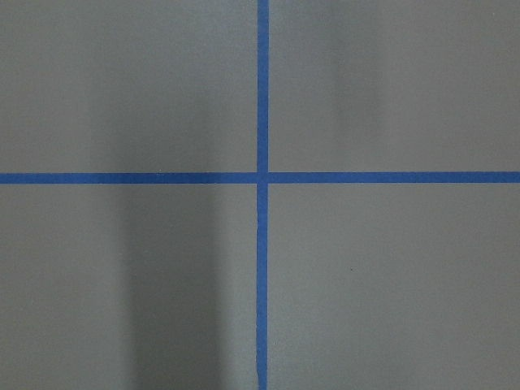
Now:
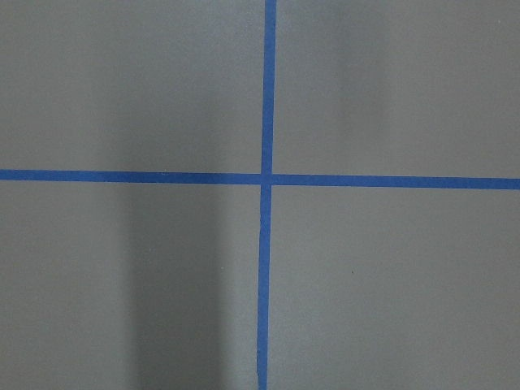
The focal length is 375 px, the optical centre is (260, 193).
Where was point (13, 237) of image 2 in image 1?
[8, 241]
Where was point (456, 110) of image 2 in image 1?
[452, 105]
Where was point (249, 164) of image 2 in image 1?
[244, 163]
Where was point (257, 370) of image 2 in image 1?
[258, 370]
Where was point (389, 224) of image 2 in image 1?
[387, 220]
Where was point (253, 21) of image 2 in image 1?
[245, 18]
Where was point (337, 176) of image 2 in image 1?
[334, 173]
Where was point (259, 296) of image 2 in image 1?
[258, 296]
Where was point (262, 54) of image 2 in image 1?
[256, 52]
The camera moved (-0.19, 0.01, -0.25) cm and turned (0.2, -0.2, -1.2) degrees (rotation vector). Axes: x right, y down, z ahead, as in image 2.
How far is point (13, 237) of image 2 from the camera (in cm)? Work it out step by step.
Same point in image 1: (8, 241)
Lens distortion: small
Corrected for the turn = (8, 241) rotated by (-0.2, 0.2, 1.2) degrees = (9, 237)
Shift in x = 9 - 13 = -4 px, too small to triangulate
Depth by eye: about 35.4 cm
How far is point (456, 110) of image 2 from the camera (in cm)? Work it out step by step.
Same point in image 1: (452, 105)
Lens distortion: small
Corrected for the turn = (452, 105) rotated by (-0.2, 0.2, 1.2) degrees = (455, 110)
Shift in x = 455 - 456 = -1 px, too small to triangulate
Depth by eye: about 33.4 cm
